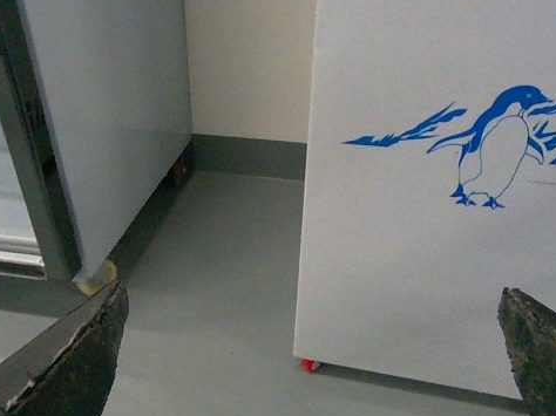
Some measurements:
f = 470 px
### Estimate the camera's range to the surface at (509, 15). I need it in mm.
347 millimetres

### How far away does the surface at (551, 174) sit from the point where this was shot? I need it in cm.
40.9 centimetres

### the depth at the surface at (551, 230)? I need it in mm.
442 millimetres

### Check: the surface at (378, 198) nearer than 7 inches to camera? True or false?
false

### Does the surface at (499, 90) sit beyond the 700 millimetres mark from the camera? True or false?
false

